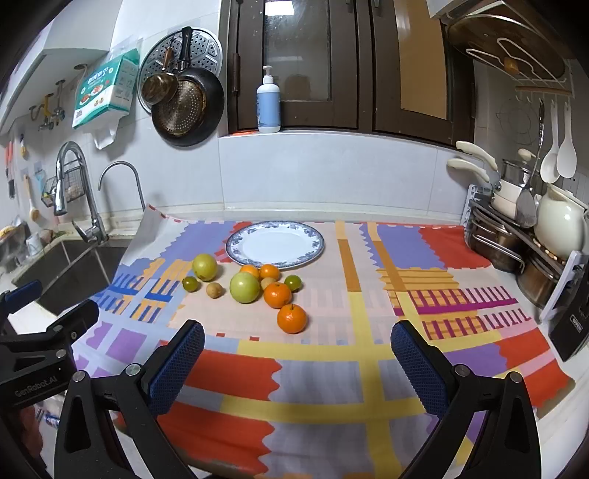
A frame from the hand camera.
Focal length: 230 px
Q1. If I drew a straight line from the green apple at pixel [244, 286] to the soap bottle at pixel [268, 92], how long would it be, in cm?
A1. ~46.0 cm

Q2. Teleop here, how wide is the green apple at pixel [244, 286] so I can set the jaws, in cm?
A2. ~4.9 cm

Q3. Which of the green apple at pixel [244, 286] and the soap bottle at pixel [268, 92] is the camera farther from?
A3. the soap bottle

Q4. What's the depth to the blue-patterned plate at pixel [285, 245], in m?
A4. ~0.512 m

